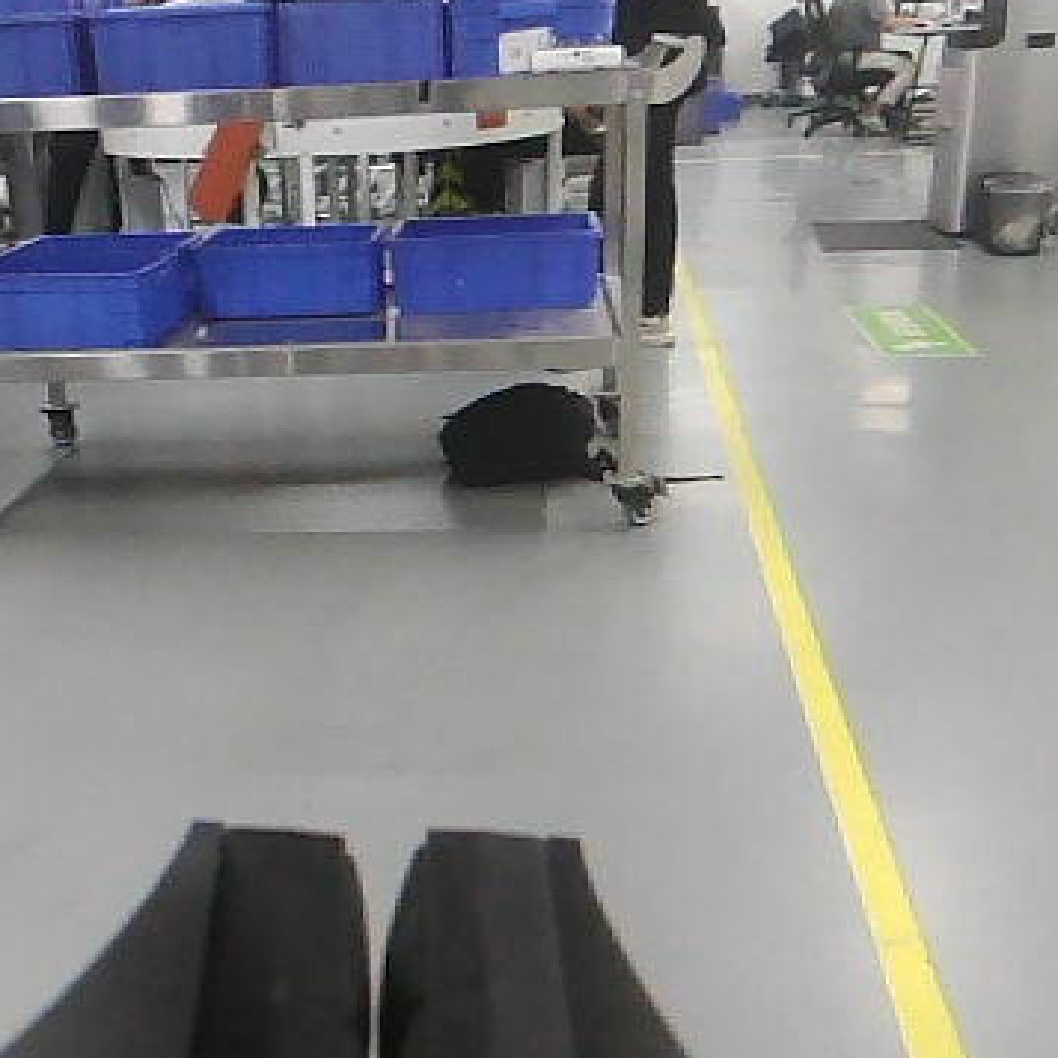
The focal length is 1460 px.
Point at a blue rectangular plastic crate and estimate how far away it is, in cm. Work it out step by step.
Location: (334, 43)
Endpoints: (281, 44), (444, 36)
Size in pixels = sqrt((444 - 281)^2 + (44 - 36)^2) = 163 px
Actual size ≈ 30.7 cm
Distance from the camera = focal length * actual size / size in pixels = 1460 * 30.7 / 163 = 275.0 cm
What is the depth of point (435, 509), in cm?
303.0
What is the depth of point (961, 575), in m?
2.579
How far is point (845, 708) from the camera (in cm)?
212.9
